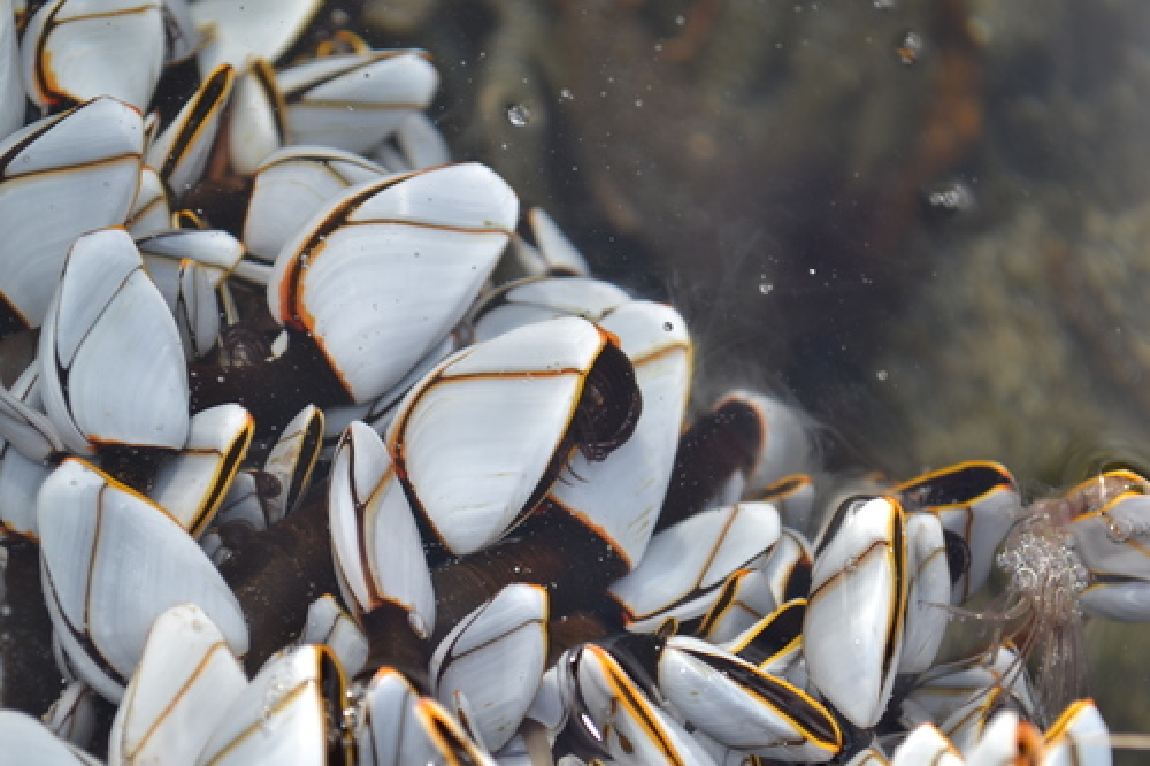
Question: Tell me the distance from the viewpoint to the white barnacle shell seen at (120, 573).
Answer: 21.3 cm.

Question: Between the white barnacle shell seen at (120, 573) and point (849, 95), what's the distance?
Answer: 15.2 cm.

Question: Say the depth of point (1043, 493).
Answer: 27.6 cm.

Question: I need the actual distance from point (1043, 493) to point (40, 44), not the on-screen one.
Answer: 17.4 cm.

Question: Along the viewing direction, how far away is point (849, 95)?
Answer: 29.6 cm.

Question: What's the depth to point (688, 19)?
Answer: 29.9 cm.

